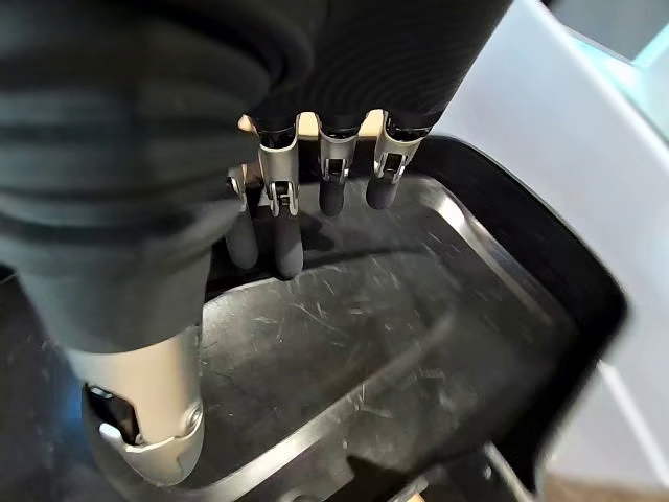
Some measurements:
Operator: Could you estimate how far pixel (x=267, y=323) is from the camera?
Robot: 167 mm
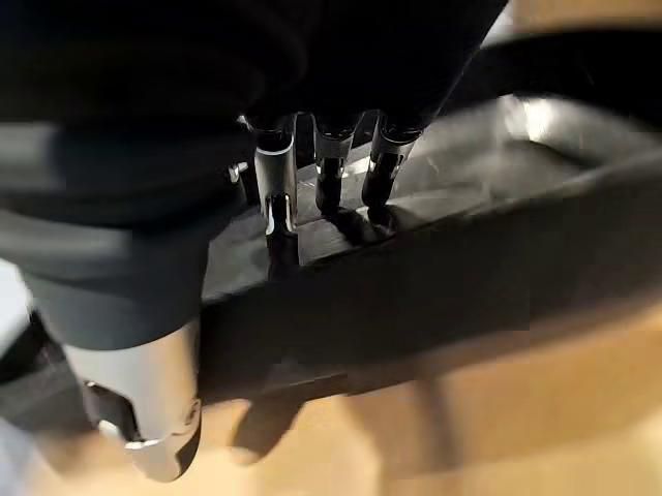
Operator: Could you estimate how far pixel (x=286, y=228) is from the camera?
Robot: 158 mm
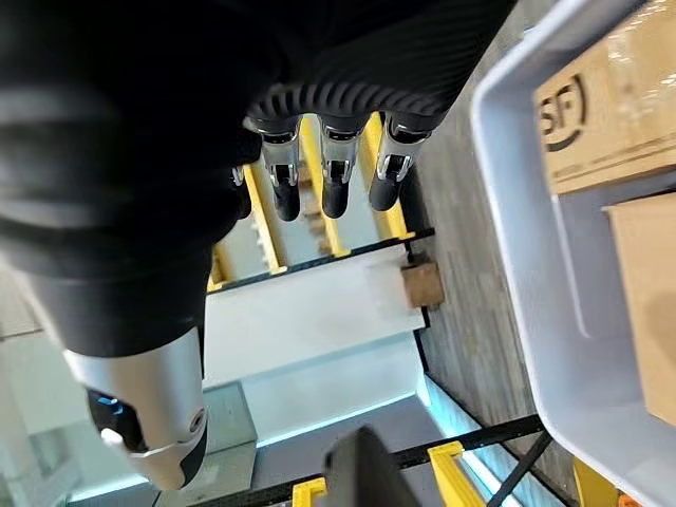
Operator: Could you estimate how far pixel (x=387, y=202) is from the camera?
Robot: 177 mm
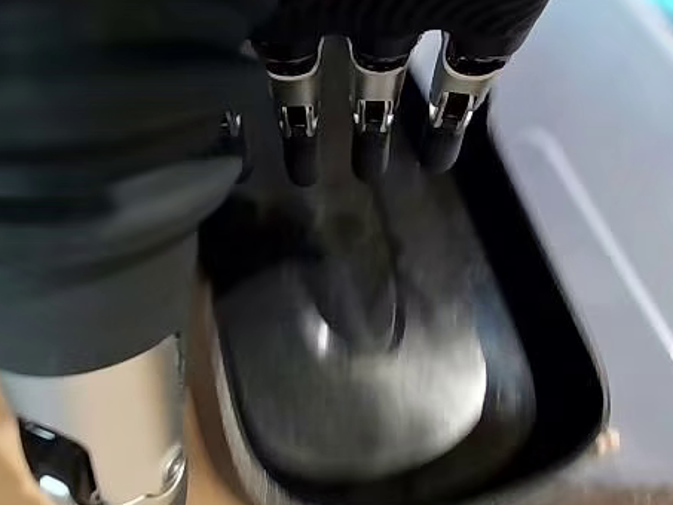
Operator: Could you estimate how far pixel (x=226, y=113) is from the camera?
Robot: 61 mm
